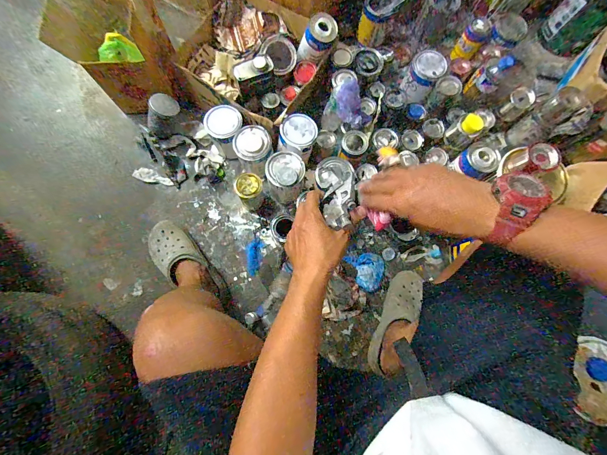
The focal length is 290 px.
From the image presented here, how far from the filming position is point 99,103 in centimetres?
92.4

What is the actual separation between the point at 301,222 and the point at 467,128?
0.621 meters

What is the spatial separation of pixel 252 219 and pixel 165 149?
0.348m

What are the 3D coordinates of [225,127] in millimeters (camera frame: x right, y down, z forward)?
(-219, -280, 808)

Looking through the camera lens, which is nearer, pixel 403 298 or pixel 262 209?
pixel 403 298

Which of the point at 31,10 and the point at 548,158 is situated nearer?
the point at 548,158

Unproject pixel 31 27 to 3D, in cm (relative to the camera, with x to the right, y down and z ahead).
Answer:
(-75.0, -55.3, 79.4)

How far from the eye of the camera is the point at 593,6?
903 mm

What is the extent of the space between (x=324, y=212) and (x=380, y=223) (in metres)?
0.100

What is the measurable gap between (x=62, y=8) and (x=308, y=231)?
1.023 metres

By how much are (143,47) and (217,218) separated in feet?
1.627

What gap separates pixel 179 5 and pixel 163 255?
0.842 m

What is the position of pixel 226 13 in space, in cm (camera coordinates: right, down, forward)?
(-23.4, -65.4, 88.0)

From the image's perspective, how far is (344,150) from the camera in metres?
0.808

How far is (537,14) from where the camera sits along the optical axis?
3.316 ft

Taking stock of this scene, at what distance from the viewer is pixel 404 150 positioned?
86.4 centimetres

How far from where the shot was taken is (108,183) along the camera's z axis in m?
0.914

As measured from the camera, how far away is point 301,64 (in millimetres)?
867

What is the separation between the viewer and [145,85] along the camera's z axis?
83.1 cm

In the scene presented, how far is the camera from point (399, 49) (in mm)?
1008
